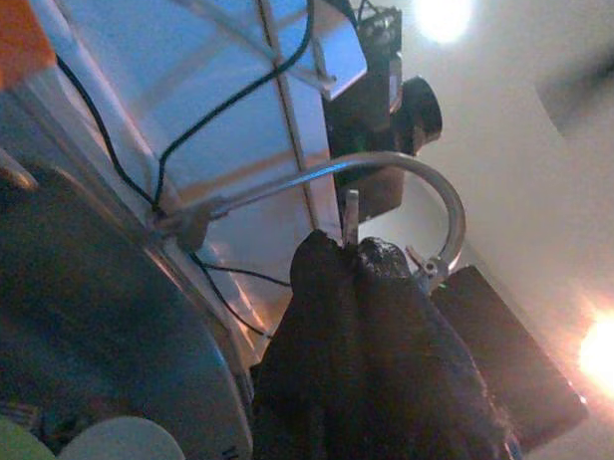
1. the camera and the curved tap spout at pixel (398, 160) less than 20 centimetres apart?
No
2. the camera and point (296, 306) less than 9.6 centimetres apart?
Yes
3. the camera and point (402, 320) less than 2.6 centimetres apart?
No
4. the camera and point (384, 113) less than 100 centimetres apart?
Yes
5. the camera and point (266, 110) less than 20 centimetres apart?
No
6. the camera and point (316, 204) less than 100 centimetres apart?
Yes
